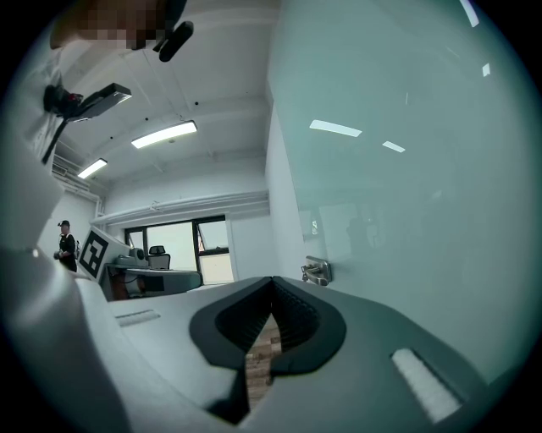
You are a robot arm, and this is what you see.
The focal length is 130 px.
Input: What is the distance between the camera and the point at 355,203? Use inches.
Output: 10.8
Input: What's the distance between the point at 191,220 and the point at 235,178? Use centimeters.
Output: 141.1
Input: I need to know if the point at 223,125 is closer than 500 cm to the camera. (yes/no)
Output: Yes
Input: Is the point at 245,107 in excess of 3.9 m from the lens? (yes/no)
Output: No
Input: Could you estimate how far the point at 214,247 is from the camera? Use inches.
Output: 104.4
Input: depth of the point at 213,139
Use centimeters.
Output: 218.7
